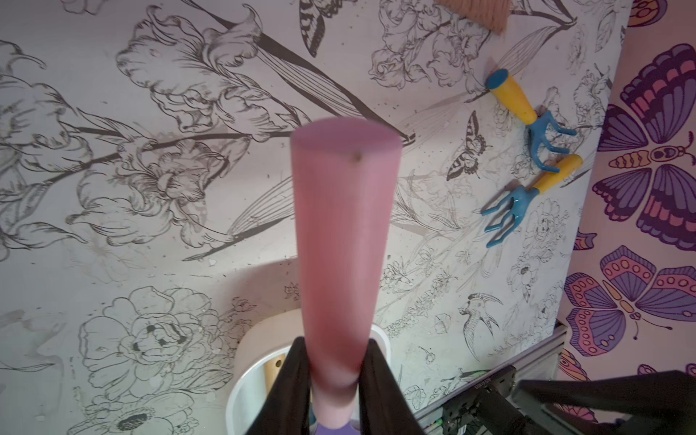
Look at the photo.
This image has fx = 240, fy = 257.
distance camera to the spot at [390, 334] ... 347 millimeters
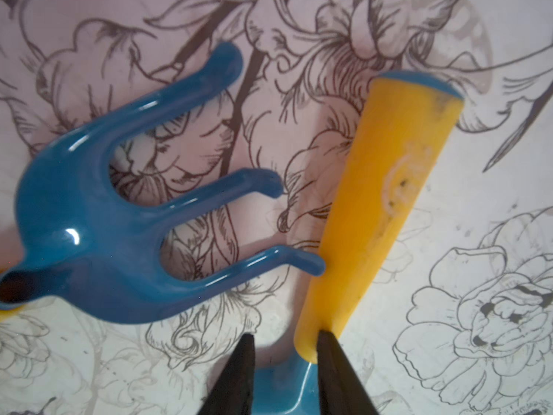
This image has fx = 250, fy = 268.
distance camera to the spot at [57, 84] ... 84 millimeters
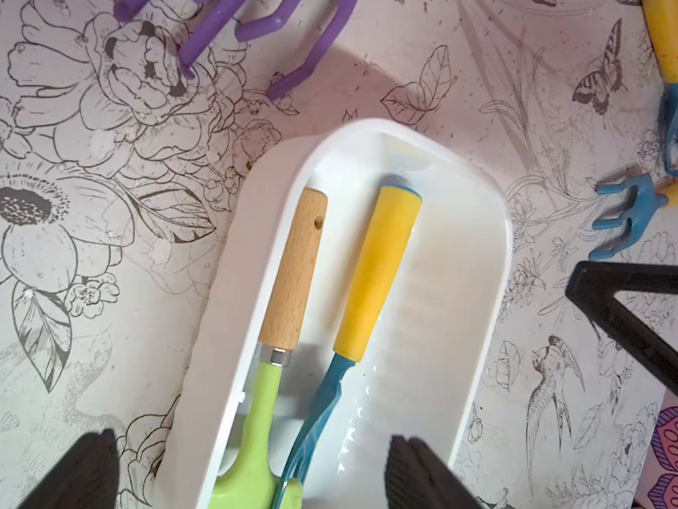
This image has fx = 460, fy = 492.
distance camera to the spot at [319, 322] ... 291 millimeters
